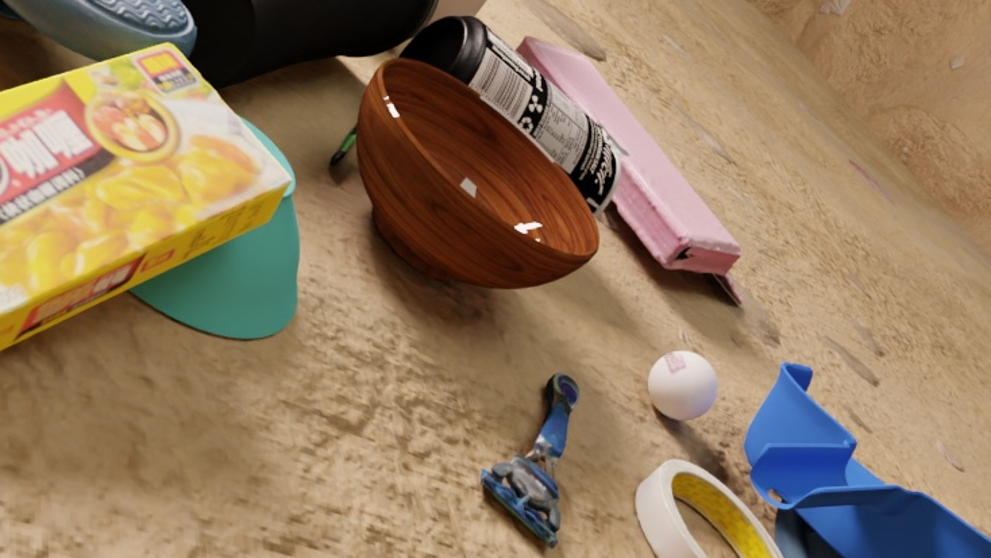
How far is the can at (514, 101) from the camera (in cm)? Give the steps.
Edges: (425, 27), (616, 179)
Physical size across the line of sight ≈ 15.1 cm
Size in pixels = √((616 - 425)² + (179 - 27)²) = 244 px
Focal length ≈ 1240 px
Depth = focal length × physical size / size in pixels = 1240 × 15.1 / 244 = 76.7 cm
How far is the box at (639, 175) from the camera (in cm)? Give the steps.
Edges: (522, 38), (740, 305)
Physical size across the line of sight ≈ 27.7 cm
Size in pixels = √((740 - 522)² + (305 - 38)²) = 345 px
Depth = focal length × physical size / size in pixels = 1240 × 27.7 / 345 = 99.6 cm
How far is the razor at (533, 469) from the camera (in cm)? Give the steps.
Edges: (563, 373), (539, 540)
Physical size across the line of sight ≈ 8.0 cm
Size in pixels = √((563 - 539)² + (540 - 373)²) = 169 px
Depth = focal length × physical size / size in pixels = 1240 × 8.0 / 169 = 58.7 cm
